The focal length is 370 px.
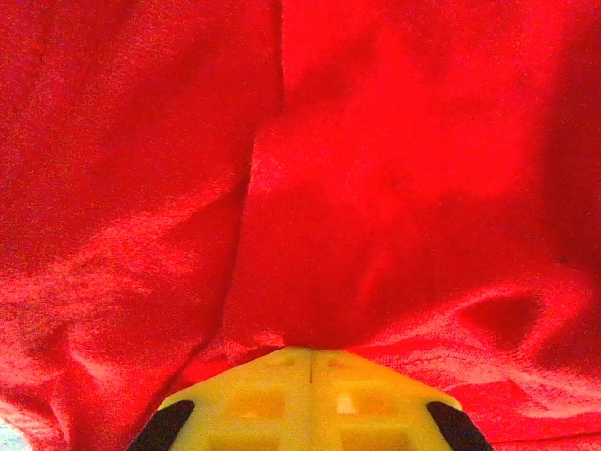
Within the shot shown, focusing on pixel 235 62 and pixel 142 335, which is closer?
pixel 235 62

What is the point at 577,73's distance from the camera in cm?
7.1

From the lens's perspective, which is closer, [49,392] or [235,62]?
[235,62]

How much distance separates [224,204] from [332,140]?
0.027 meters

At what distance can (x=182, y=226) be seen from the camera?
82 millimetres

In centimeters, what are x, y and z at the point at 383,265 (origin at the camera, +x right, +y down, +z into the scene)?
(1.7, 0.8, 8.0)

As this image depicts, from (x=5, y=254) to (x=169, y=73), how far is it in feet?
0.164

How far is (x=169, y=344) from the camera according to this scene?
0.307 ft

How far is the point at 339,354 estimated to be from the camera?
0.272 feet

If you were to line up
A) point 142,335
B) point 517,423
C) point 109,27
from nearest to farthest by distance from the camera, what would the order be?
point 109,27
point 142,335
point 517,423

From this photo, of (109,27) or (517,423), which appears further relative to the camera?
(517,423)

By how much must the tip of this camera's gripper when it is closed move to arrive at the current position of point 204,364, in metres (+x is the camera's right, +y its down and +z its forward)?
(-0.028, 0.001, 0.003)

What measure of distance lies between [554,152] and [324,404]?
0.223ft

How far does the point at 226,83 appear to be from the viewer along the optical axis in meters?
0.072

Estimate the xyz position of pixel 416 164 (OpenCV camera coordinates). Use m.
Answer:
(0.023, -0.013, 0.078)

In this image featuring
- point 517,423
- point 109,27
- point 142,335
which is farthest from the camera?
point 517,423

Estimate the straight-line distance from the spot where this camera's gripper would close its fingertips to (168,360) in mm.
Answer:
37

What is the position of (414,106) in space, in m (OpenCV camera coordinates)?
(0.022, -0.024, 0.075)

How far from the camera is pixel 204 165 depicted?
0.077 meters

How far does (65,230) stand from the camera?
75mm

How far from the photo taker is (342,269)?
0.080 meters

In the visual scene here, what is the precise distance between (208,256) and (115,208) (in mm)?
22

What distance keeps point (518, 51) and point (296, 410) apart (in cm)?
7.9

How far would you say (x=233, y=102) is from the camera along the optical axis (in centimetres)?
7.3

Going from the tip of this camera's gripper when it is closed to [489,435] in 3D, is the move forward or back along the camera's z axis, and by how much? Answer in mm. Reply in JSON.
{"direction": "forward", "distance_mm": 22}

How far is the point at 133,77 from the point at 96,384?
3.14 inches

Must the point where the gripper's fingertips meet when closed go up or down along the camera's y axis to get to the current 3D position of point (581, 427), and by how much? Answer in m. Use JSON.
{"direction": "down", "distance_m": 0.030}
